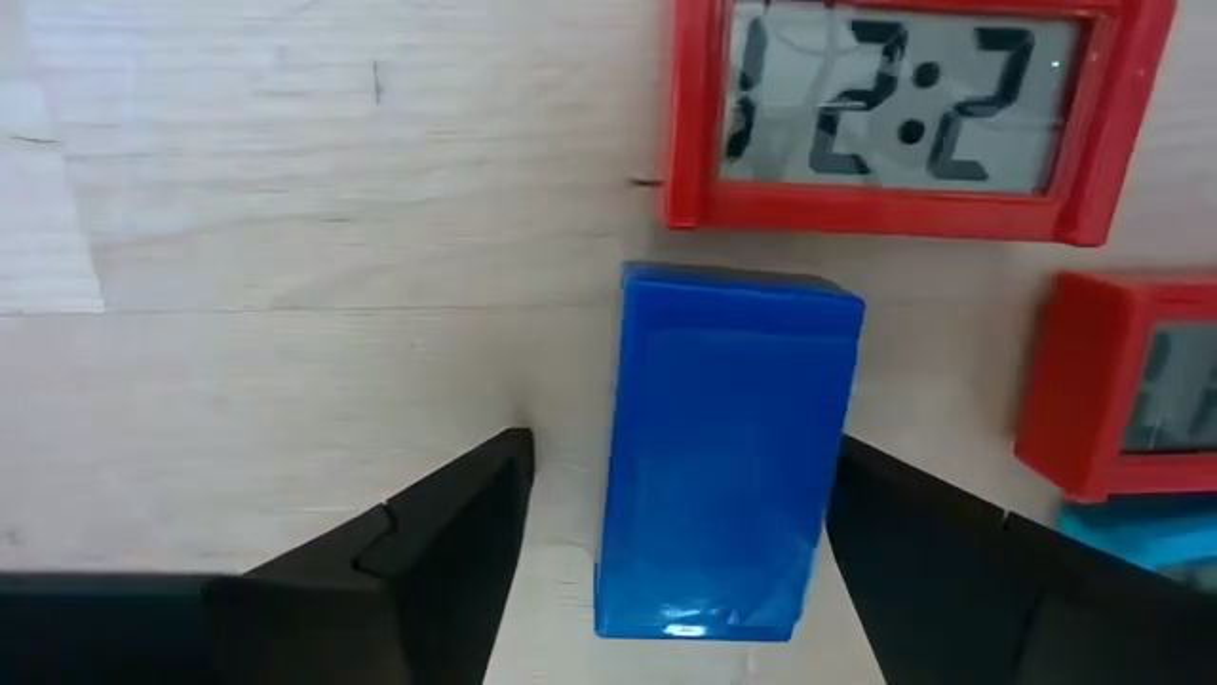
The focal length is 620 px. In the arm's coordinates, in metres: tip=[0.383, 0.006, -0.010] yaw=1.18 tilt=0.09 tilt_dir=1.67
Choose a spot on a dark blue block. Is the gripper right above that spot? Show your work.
Dark blue block: pixel (736, 339)
Going straight down, the gripper lands at: (671, 456)
Error right in the image ~ 0.005 m
Error up in the image ~ 0.028 m
Image right, in the arm's axes = (cos(yaw), sin(yaw)) = (cos(1.18), sin(1.18)) = (0.381, 0.925)
Image up, in the arm's axes = (-sin(yaw), cos(yaw)) = (-0.925, 0.381)
Move = error right * image right + error up * image up = 0.005 * (0.381, 0.925) + 0.028 * (-0.925, 0.381) = (-0.024, 0.015) m
Goal = tip + move = (0.383, 0.006) + (-0.024, 0.015) = (0.359, 0.021) m
Distance to move = sqrt((-0.024)**2 + 0.015**2) = 0.028 m
Lined up (within 0.02 m)? 0.028 >= 0.02, so no
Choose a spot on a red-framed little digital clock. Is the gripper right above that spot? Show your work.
Red-framed little digital clock: pixel (915, 117)
Going straight down, the gripper lands at: (671, 456)
Error right in the image ~ 0.030 m
Error up in the image ~ 0.056 m
Image right, in the arm's axes = (cos(yaw), sin(yaw)) = (cos(1.18), sin(1.18)) = (0.381, 0.925)
Image up, in the arm's axes = (-sin(yaw), cos(yaw)) = (-0.925, 0.381)
Move = error right * image right + error up * image up = 0.030 * (0.381, 0.925) + 0.056 * (-0.925, 0.381) = (-0.040, 0.049) m
Goal = tip + move = (0.383, 0.006) + (-0.040, 0.049) = (0.343, 0.055) m
Distance to move = sqrt((-0.040)**2 + 0.049**2) = 0.063 m
Lined up (within 0.02 m)? 0.063 >= 0.02, so no
